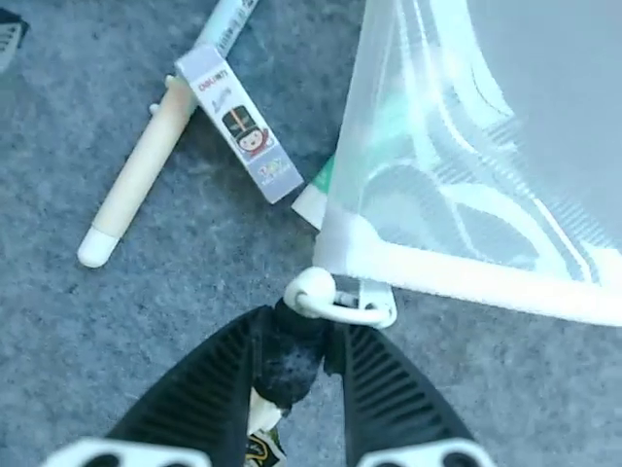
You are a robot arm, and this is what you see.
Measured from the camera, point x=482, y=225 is 18.2 cm away.
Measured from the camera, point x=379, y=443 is 8.0 cm away.
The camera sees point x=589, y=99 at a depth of 18.7 cm.
